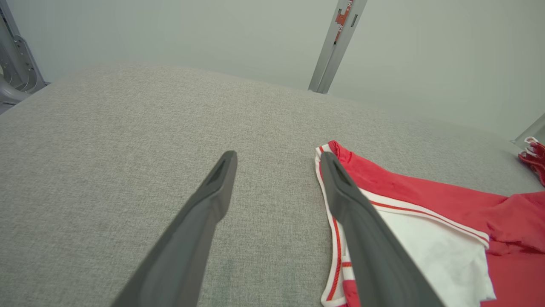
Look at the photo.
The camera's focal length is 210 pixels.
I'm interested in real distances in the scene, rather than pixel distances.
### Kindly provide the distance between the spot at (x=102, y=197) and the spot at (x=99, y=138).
Approximately 82 mm.

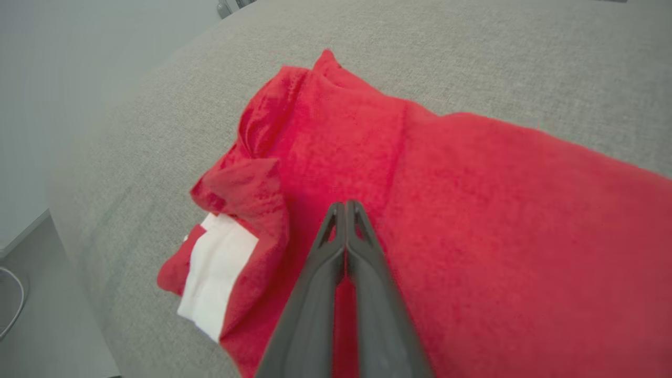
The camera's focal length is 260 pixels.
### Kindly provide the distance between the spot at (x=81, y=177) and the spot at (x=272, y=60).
Approximately 235 mm.

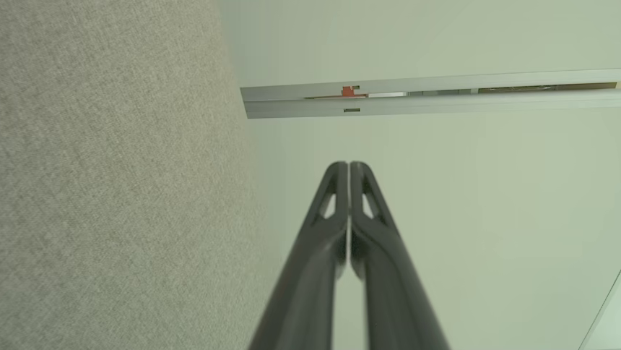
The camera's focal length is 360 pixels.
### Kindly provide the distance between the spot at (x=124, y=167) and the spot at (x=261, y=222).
Approximately 271 mm.

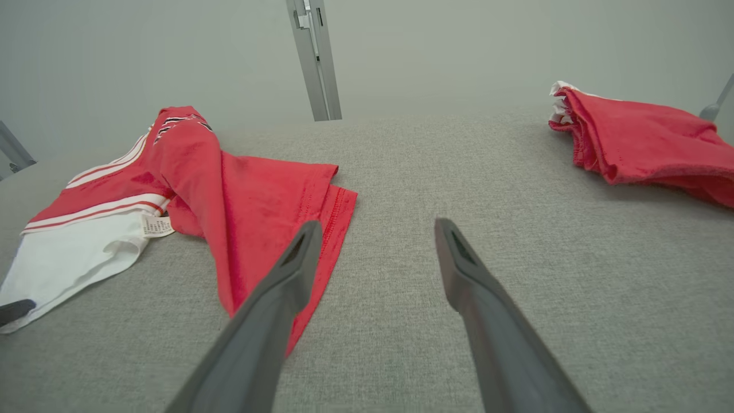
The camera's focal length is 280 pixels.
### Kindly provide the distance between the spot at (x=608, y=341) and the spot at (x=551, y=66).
Approximately 690 mm.

